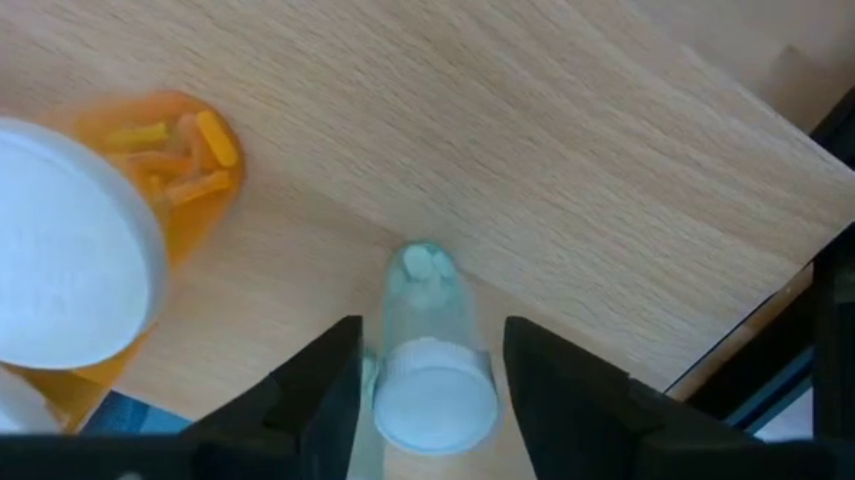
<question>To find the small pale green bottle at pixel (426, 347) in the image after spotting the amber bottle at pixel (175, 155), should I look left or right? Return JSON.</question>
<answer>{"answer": "right"}</answer>
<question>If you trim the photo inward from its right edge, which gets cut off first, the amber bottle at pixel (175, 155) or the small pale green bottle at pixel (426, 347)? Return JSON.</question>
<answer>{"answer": "the small pale green bottle"}</answer>
